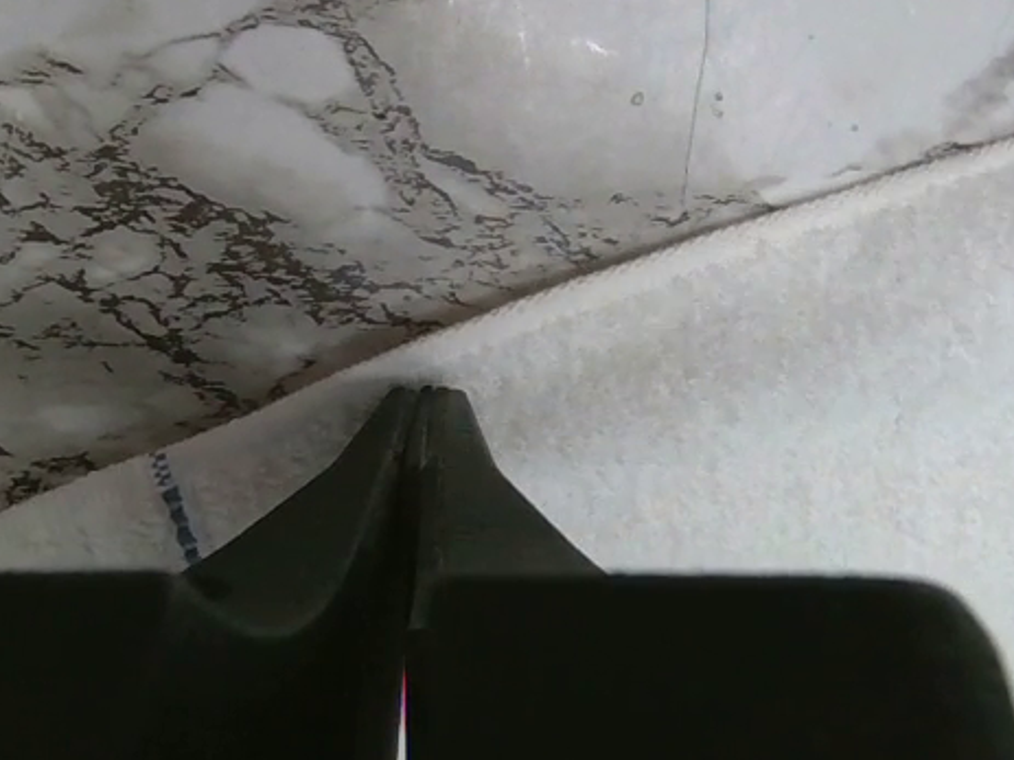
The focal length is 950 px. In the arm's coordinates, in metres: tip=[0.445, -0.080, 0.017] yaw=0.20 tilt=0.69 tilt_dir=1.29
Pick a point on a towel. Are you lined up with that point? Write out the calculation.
Towel: at (999, 377)
Where the gripper would land, going straight down: (412, 402)
Offset right in the image ~ 0.126 m
Offset up in the image ~ -0.012 m, after correcting for the viewing angle (in raw pixels, the point is above the landing spot)
Image right, in the arm's axes = (cos(yaw), sin(yaw)) = (cos(0.20), sin(0.20)) = (0.980, 0.199)
Image up, in the arm's axes = (-sin(yaw), cos(yaw)) = (-0.199, 0.980)
Move = offset right * image right + offset up * image up = 0.126 * (0.980, 0.199) + (-0.012) * (-0.199, 0.980) = (0.126, 0.013) m
New position = tip + move = (0.445, -0.080) + (0.126, 0.013) = (0.571, -0.067) m
Length of the move = sqrt(0.126**2 + 0.013**2) = 0.127 m
Lined up (within 0.02 m)? 0.127 >= 0.02, so no
